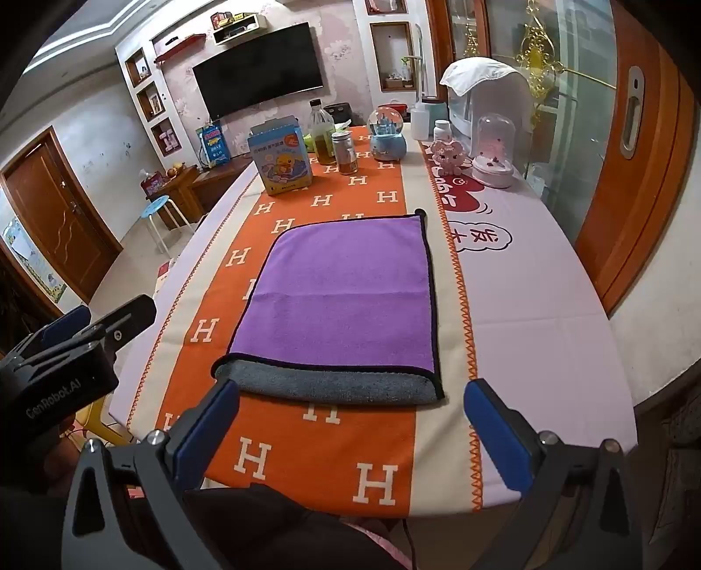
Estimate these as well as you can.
Is the surface at [289, 480] more remote from the camera than the surface at [137, 258]?
1: Yes
2: No
2
From the camera, how far is the surface at [338, 241]?
1: 47.3 cm
2: 31.9 cm
1
Tell me if the surface at [258, 200] is nearer to the camera than 150 cm.
1: Yes
2: No
1
Let me know the depth of the surface at [513, 256].
1: 141.6 cm
2: 268.2 cm
3: 39.5 cm
4: 74.8 cm
3
Measure how far the surface at [380, 386] and the surface at [289, 480] are from each other.
1: 15.5 cm
2: 30.4 cm
1
what's the real distance the surface at [192, 180] to the surface at [137, 258]
1: 104.1 cm
2: 23.0 cm
3: 63.0 cm
4: 38.1 cm
1
Which lies at the greater depth: the surface at [380, 386] or the surface at [192, 180]?
1: the surface at [380, 386]
2: the surface at [192, 180]
2
Compute the norm of the vector from the surface at [258, 200] to the surface at [513, 256].
1: 28.8 cm
2: 62.3 cm
3: 134.7 cm
2
